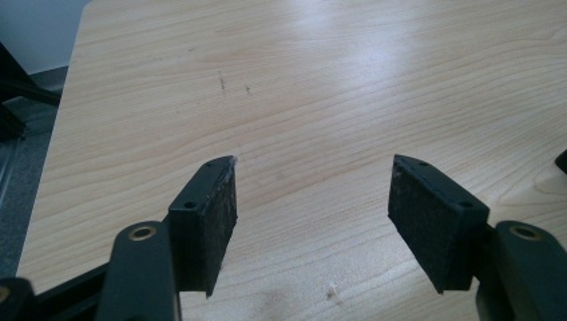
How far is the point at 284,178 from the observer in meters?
0.20

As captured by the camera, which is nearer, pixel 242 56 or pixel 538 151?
pixel 538 151

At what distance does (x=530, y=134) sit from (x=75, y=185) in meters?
0.33

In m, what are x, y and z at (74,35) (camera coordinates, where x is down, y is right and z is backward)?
(-0.521, -0.877, -1.201)

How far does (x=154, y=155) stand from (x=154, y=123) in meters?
0.04

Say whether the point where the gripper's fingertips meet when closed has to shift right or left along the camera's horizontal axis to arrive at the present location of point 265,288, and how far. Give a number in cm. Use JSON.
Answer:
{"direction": "left", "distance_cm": 2.0}

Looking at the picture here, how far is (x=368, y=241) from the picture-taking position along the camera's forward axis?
165 mm

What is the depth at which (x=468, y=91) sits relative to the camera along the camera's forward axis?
0.778 feet

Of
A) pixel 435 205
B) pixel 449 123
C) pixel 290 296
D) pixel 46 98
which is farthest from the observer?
pixel 46 98

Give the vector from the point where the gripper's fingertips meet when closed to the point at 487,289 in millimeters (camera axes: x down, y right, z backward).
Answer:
(22, 36, 48)

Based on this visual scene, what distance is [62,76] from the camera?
1.28 meters

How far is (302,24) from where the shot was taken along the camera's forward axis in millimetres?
326

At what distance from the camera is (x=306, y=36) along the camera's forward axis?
1.013ft

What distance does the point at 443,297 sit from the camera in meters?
0.14

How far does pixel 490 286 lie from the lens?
6.4cm

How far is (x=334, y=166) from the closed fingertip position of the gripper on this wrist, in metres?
0.09

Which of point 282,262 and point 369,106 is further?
point 369,106

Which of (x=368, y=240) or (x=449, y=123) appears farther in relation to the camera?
(x=449, y=123)

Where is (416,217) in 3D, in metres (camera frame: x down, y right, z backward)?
(0.017, 0.040, -0.087)

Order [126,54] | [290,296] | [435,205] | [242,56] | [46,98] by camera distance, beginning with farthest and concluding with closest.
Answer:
[46,98] → [126,54] → [242,56] → [290,296] → [435,205]

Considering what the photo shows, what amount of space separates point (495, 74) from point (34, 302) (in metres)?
0.32

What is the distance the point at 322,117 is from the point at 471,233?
0.559 ft

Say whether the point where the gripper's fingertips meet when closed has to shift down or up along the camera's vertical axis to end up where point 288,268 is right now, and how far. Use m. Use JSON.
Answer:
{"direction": "down", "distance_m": 0.052}

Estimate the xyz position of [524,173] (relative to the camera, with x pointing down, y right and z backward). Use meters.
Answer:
(0.008, 0.155, -0.185)

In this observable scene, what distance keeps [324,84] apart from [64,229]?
22.0 centimetres

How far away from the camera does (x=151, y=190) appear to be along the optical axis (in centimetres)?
19.9

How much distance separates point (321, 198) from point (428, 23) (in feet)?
0.81
